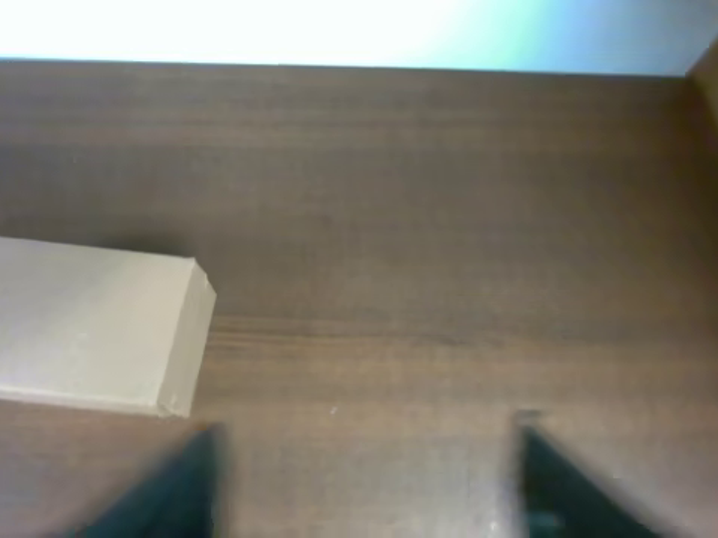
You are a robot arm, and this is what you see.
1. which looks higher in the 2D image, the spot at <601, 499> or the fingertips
the fingertips
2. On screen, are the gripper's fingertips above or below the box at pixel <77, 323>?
below
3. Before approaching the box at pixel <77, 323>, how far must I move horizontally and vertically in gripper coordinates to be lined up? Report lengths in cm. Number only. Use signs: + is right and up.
-24.8, -14.1
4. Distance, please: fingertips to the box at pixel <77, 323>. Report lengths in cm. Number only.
39.7
